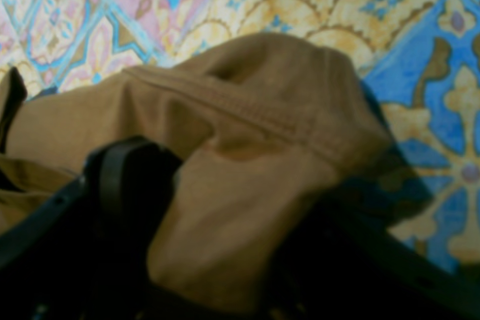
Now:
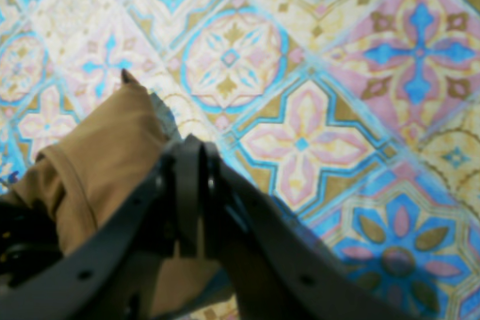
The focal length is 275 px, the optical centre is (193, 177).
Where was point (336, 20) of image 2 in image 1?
out of view
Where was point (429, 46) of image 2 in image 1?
out of view
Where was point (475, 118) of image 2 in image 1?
out of view
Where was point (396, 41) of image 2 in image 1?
out of view
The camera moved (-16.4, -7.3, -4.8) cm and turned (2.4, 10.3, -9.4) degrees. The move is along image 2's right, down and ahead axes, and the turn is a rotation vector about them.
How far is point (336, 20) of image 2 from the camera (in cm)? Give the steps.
Same point in image 1: out of view, so can't triangulate
Depth ~ 19.1 cm
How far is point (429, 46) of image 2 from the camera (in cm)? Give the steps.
Same point in image 1: out of view, so can't triangulate
Depth ~ 17.1 cm
